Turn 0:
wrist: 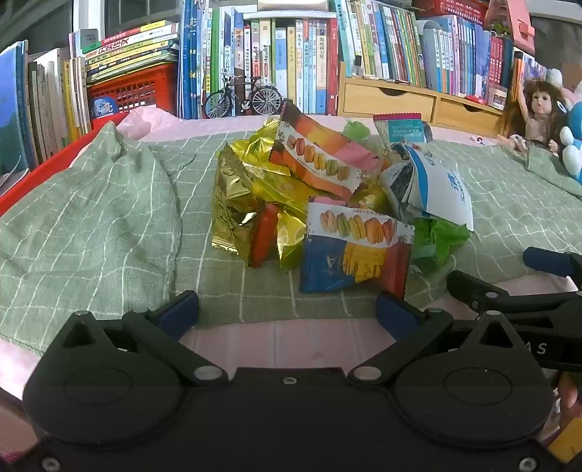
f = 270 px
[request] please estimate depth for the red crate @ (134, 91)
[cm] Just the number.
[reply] 47.2
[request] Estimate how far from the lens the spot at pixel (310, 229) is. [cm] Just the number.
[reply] 14.5
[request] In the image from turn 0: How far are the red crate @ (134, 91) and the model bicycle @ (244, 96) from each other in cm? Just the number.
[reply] 25.2
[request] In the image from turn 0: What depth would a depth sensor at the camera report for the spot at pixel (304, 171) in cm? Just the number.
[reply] 20.0
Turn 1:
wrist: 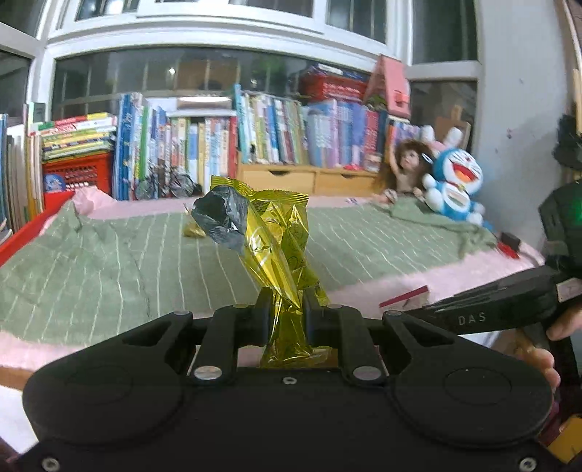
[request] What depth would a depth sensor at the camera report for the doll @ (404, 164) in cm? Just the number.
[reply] 80.3
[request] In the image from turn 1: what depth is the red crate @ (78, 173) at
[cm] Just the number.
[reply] 54.9
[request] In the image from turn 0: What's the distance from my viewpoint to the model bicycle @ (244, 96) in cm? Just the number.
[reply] 54.9
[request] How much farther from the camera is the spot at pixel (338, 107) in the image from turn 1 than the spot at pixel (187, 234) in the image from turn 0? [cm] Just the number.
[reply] 62.3
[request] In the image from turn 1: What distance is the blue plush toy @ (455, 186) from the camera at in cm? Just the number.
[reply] 67.4
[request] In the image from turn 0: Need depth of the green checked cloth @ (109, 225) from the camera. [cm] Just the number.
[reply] 19.5
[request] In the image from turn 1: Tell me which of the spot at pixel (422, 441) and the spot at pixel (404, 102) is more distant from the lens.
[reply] spot at pixel (404, 102)
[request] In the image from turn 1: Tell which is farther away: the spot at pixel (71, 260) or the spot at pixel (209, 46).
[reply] spot at pixel (209, 46)
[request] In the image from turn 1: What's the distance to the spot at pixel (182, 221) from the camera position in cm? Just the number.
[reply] 52.6
